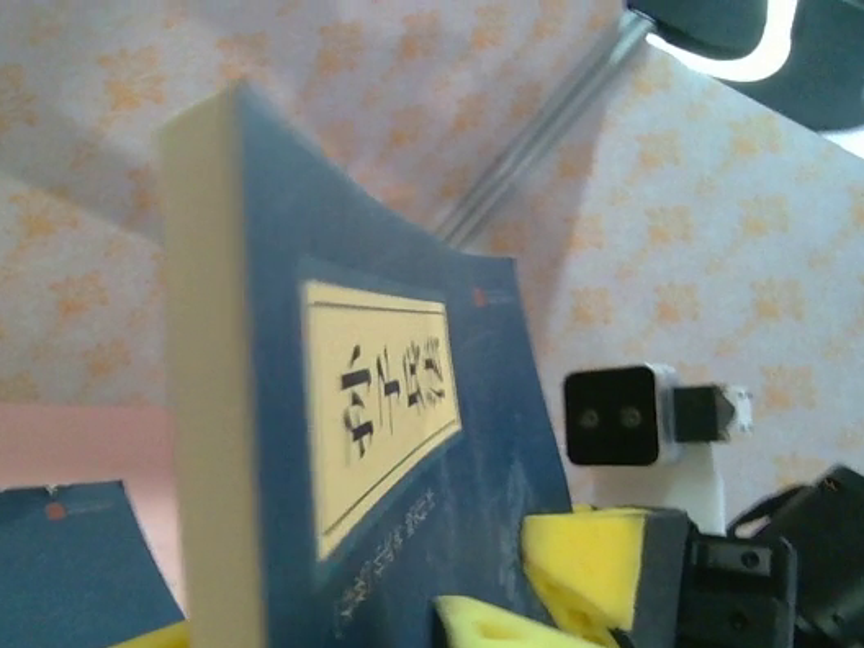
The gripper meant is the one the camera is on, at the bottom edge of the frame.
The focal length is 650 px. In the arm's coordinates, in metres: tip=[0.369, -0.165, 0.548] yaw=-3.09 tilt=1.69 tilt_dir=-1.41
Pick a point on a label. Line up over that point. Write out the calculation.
Label: pixel (382, 383)
Spot straight below the gripper: (347, 632)
Offset right in the picture ≈ -0.017 m (measured parallel to the ground, though from here the point appears right of the landing spot)
Offset up in the picture ≈ 0.017 m
Picture right, in the arm's axes = (cos(yaw), sin(yaw)) = (cos(-3.09), sin(-3.09)) = (-0.999, -0.052)
Picture up, in the arm's axes = (-sin(yaw), cos(yaw)) = (0.052, -0.999)
Move = offset right × picture right + offset up × picture up = -0.017 × (-0.999, -0.052) + 0.017 × (0.052, -0.999) = (0.018, -0.016) m
Goal = tip + move = (0.369, -0.165) + (0.018, -0.016) = (0.387, -0.181) m
Length of the move = √(0.018² + (-0.016)²) = 0.024 m
Lined up before moving (within 0.02 m)? 0.024 ≥ 0.02, so no
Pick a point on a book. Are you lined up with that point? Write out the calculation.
Book: pixel (367, 450)
Spot straight below the gripper: (347, 632)
Offset right in the picture ≈ -0.015 m (measured parallel to the ground, though from here the point appears right of the landing spot)
Offset up in the picture ≈ 0.005 m
Picture right, in the arm's axes = (cos(yaw), sin(yaw)) = (cos(-3.09), sin(-3.09)) = (-0.999, -0.052)
Picture up, in the arm's axes = (-sin(yaw), cos(yaw)) = (0.052, -0.999)
Move = offset right × picture right + offset up × picture up = -0.015 × (-0.999, -0.052) + 0.005 × (0.052, -0.999) = (0.015, -0.004) m
Goal = tip + move = (0.369, -0.165) + (0.015, -0.004) = (0.384, -0.169) m
Length of the move = √(0.015² + (-0.004)²) = 0.016 m
Lined up (within 0.02 m)? 0.016 < 0.02, so yes
